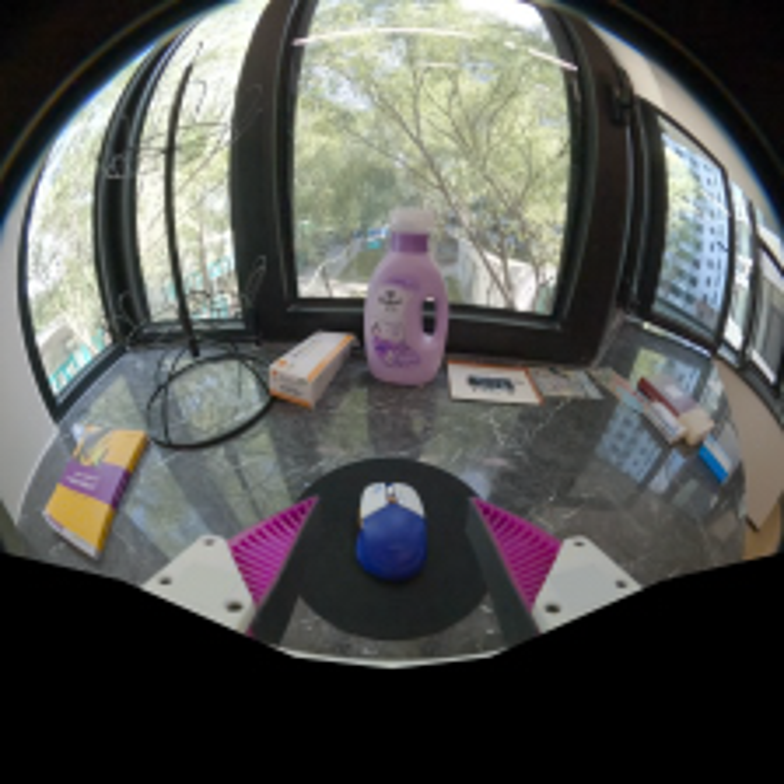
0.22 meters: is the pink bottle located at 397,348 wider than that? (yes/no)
No
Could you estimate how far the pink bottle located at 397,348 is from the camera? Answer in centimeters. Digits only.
46.6
